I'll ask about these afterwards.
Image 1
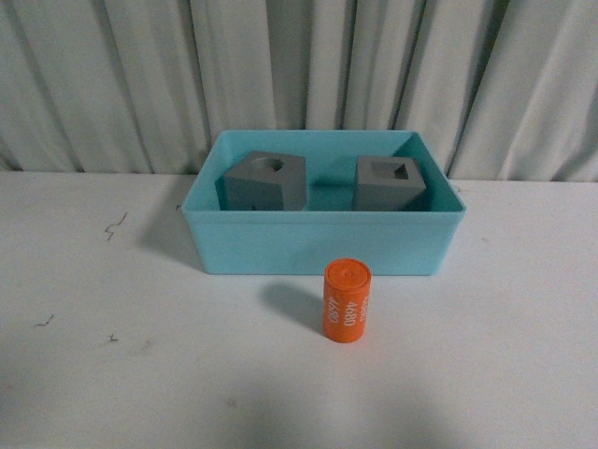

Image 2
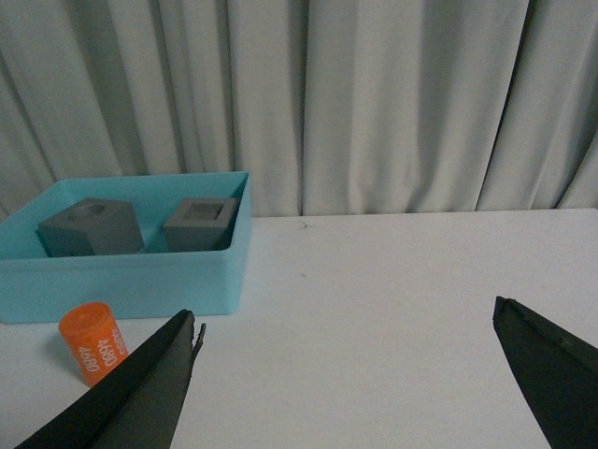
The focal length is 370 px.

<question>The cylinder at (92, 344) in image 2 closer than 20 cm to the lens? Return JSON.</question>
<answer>{"estimate": false}</answer>
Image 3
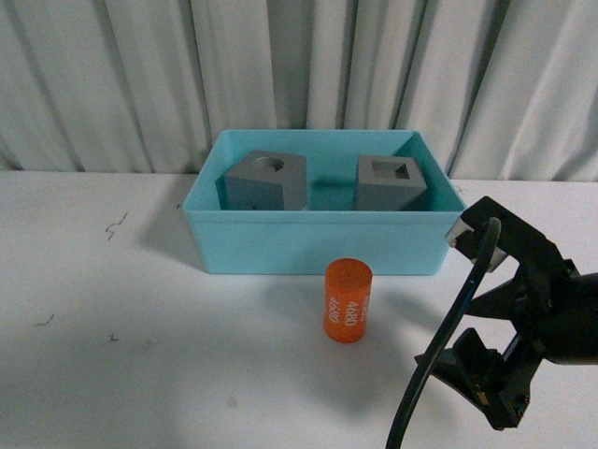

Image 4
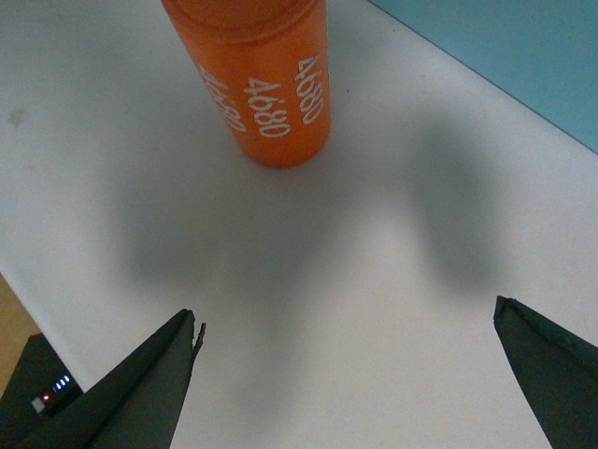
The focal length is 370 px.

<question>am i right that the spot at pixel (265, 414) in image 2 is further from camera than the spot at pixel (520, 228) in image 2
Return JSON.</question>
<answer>{"estimate": false}</answer>
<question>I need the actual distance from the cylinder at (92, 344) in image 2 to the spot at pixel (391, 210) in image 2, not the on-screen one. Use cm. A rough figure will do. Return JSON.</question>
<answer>{"estimate_cm": 53}</answer>
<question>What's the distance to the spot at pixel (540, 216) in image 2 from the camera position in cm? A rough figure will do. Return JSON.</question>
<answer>{"estimate_cm": 68}</answer>
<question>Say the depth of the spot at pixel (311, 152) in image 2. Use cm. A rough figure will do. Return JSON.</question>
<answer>{"estimate_cm": 62}</answer>
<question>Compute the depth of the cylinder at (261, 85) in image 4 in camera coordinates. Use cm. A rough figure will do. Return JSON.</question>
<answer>{"estimate_cm": 12}</answer>
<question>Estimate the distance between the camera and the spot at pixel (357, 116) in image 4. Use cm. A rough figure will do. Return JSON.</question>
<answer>{"estimate_cm": 18}</answer>
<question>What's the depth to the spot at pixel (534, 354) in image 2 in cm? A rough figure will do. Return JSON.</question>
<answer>{"estimate_cm": 8}</answer>
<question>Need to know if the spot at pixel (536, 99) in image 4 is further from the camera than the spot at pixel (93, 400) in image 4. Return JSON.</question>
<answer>{"estimate": true}</answer>
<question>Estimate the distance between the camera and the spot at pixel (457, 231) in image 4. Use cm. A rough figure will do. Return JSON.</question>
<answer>{"estimate_cm": 16}</answer>
